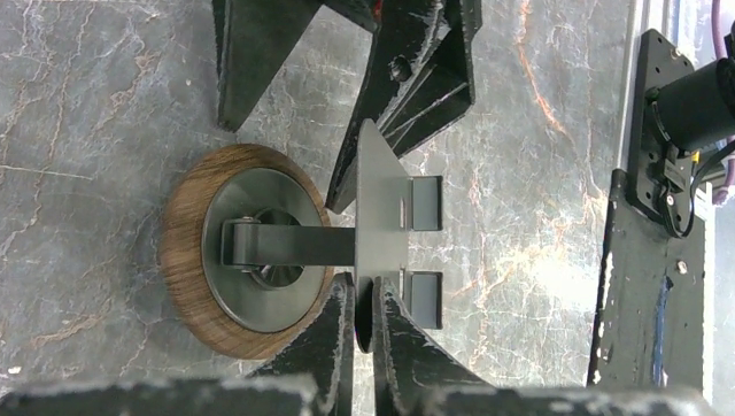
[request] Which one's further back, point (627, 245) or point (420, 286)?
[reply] point (627, 245)
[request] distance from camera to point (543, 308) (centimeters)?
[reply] 32.2 cm
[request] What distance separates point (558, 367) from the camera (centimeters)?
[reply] 31.3 cm
